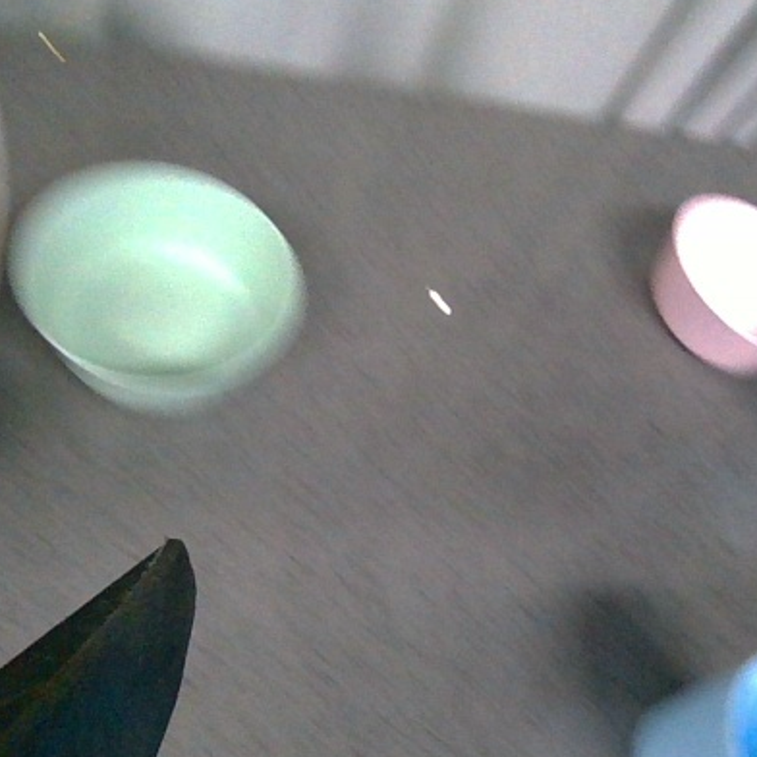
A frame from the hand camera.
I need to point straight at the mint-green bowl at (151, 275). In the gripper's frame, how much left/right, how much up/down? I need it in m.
0.145 m to the left and 0.063 m down

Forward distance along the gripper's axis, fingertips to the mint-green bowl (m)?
0.290 m

